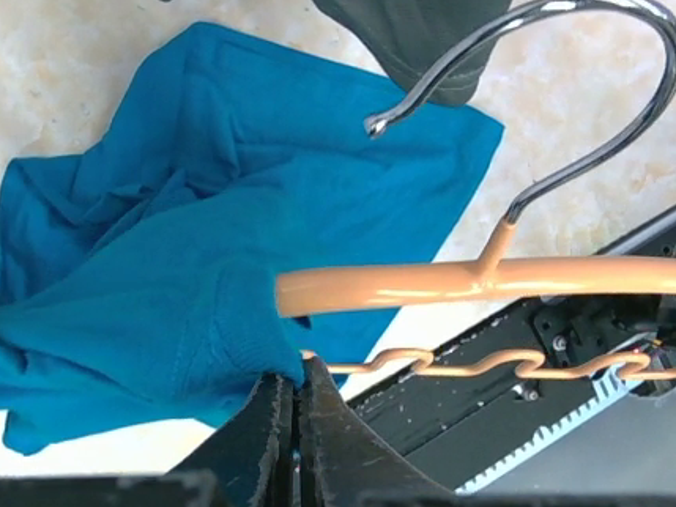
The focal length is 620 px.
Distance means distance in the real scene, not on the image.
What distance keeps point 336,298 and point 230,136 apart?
362mm

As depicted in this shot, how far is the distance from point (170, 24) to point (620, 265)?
425 mm

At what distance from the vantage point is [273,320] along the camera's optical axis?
136mm

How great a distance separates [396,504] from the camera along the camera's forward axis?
3.3cm

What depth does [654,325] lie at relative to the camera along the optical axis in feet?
1.740

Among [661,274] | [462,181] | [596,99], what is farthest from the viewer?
[596,99]

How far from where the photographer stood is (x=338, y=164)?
1.629 ft

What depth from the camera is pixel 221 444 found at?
0.296 feet

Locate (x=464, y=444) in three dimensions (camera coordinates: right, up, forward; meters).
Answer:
(0.113, -0.172, 0.551)

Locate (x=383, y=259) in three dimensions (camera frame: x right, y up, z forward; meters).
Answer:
(0.038, -0.005, 0.523)

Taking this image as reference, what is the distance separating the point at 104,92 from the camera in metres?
0.479

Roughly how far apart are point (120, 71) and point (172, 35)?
51mm

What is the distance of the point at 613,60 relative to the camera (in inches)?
23.34

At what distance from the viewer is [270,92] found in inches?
19.67

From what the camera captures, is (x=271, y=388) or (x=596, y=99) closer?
(x=271, y=388)

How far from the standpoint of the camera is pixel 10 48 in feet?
1.514

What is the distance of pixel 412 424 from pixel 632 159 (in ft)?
1.058

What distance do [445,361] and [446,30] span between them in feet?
1.211

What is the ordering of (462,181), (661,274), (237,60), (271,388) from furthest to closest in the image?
(462,181), (237,60), (661,274), (271,388)

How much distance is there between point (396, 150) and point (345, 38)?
0.344 ft

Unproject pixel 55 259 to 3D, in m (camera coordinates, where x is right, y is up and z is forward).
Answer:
(-0.213, -0.004, 0.451)

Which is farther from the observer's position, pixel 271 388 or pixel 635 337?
pixel 635 337

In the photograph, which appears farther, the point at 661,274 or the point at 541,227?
the point at 541,227
